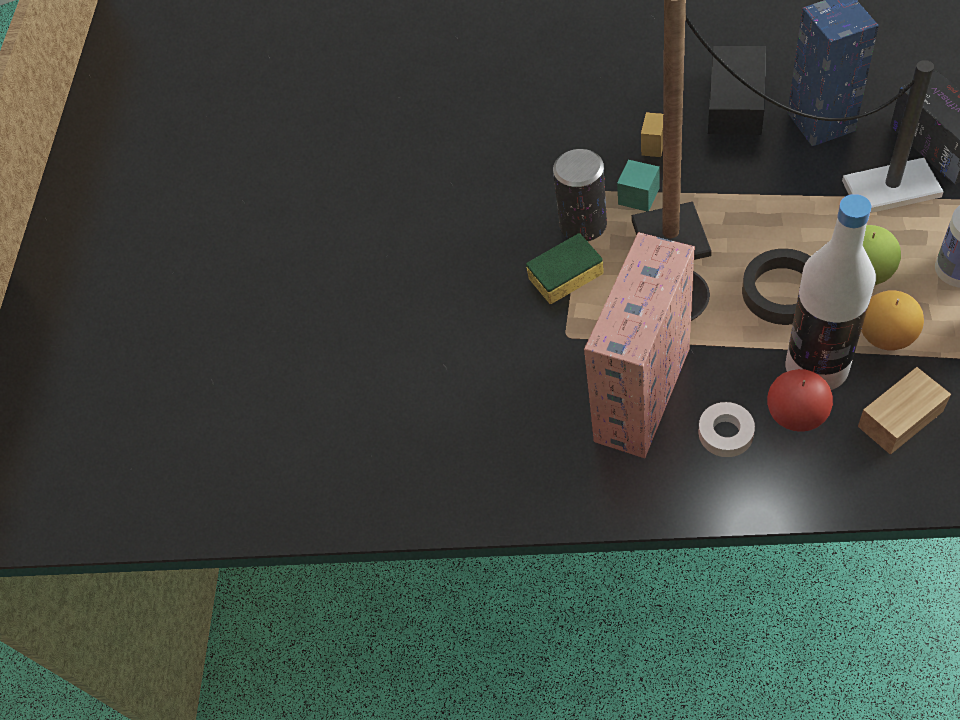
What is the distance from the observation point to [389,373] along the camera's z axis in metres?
1.386

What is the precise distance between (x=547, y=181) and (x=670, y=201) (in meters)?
0.231

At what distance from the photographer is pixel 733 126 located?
1512 mm

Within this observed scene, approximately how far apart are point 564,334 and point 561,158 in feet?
0.759

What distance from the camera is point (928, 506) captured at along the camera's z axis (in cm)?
118.7

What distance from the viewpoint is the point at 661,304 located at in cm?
113.1

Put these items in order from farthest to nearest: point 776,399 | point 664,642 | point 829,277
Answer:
point 664,642
point 776,399
point 829,277

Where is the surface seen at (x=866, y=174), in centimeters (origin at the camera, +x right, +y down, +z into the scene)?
(52.6, -25.3, 143.3)

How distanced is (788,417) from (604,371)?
9.61 inches

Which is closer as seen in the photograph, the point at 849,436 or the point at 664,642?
the point at 849,436

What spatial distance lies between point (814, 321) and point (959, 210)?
266mm

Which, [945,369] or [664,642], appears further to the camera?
[664,642]

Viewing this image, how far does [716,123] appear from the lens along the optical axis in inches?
59.54

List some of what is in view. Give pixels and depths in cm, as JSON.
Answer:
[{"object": "can", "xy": [580, 193], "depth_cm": 136.9}]

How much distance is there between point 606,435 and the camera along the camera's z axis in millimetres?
1260

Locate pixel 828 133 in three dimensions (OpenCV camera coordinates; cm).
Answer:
(49.0, -31.9, 148.1)

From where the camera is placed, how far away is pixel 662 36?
5.435 ft

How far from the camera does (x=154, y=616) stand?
6.498 feet
